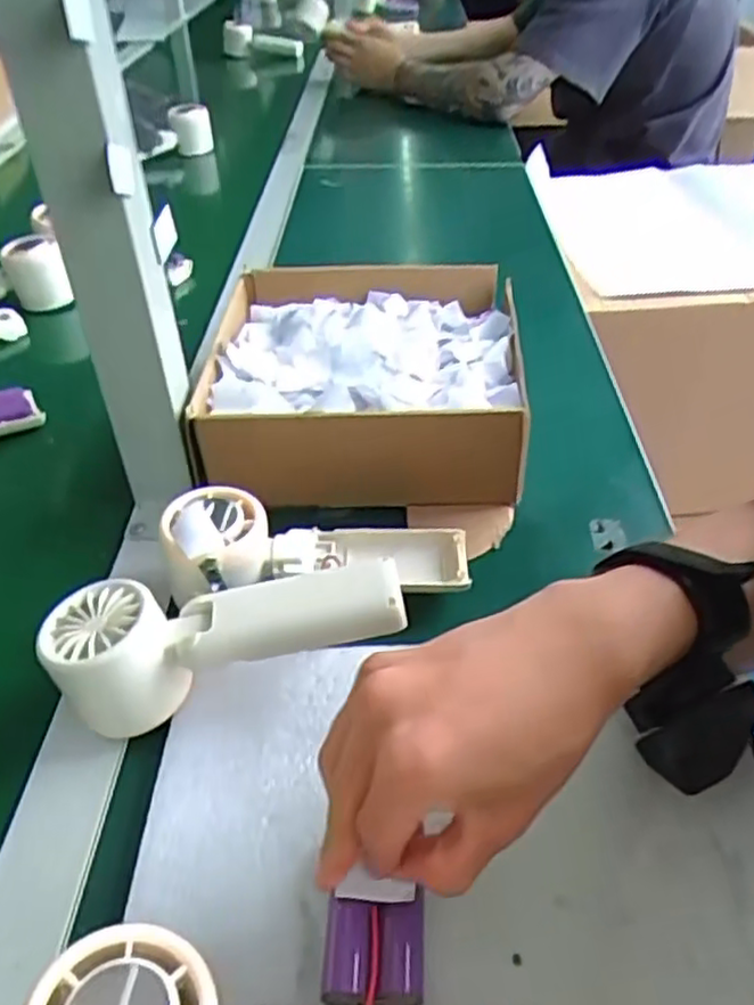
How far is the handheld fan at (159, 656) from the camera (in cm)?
36.9
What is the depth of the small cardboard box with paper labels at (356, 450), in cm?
55.1
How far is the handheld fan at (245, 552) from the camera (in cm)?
42.4
